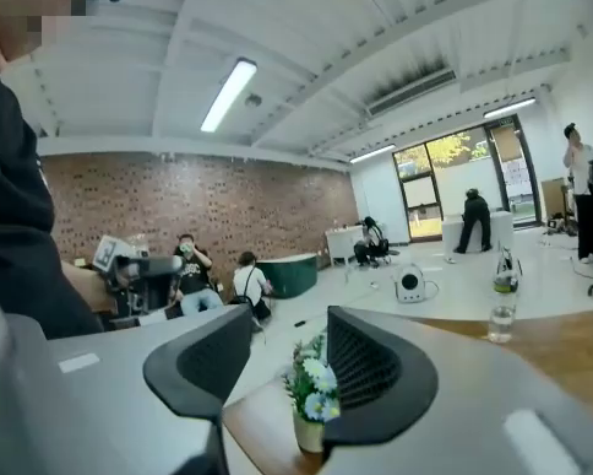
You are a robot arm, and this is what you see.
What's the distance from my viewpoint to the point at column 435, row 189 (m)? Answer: I'd estimate 4.284 m.
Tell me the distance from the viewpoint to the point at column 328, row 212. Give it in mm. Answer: It's about 4696 mm away.
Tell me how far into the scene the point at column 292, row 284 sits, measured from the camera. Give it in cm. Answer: It's 288.2 cm away.
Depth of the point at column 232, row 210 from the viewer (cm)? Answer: The point at column 232, row 210 sits about 293.7 cm away.
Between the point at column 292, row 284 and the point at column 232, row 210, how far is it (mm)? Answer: Roughly 1547 mm in a straight line.
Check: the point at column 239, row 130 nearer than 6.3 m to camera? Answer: yes
